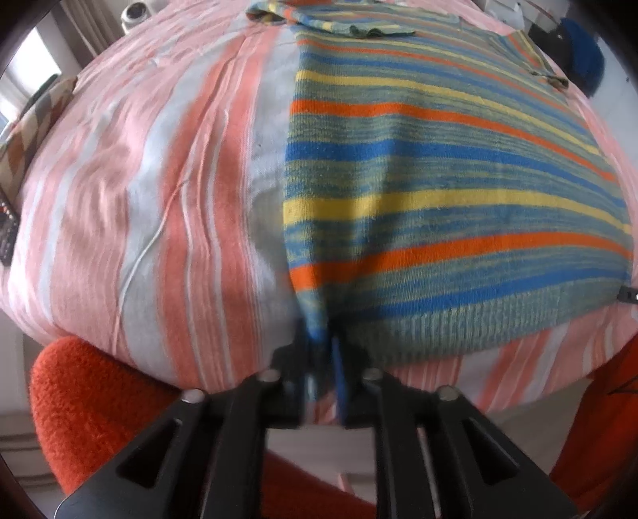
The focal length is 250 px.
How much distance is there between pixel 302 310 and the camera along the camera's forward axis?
0.328 ft

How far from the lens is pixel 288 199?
0.10 metres

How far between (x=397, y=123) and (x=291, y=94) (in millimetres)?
64

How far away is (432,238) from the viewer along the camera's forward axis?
0.341ft

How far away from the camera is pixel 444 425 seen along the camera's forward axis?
51mm

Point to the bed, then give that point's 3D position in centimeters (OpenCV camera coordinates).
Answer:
(140, 180), at (-10.6, -5.0, 11.4)

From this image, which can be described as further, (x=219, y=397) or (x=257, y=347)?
(x=257, y=347)

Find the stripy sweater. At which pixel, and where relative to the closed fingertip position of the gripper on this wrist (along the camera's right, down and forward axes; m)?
(439, 192), offset (0.060, -0.070, -0.024)

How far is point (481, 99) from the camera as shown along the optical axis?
0.12 m

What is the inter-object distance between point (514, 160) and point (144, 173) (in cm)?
23.0

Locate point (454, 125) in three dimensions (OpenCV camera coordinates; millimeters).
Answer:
(84, -84, 115)

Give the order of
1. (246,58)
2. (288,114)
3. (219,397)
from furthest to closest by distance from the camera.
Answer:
(246,58), (288,114), (219,397)

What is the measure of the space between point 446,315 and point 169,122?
0.20 metres

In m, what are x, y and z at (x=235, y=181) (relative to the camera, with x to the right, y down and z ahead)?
(-0.040, -0.040, 0.110)

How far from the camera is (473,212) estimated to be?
0.341ft

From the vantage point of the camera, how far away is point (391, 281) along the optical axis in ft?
0.34

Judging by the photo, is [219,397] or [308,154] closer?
[219,397]

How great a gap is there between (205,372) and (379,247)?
9.6 centimetres

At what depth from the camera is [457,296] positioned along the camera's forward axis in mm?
100
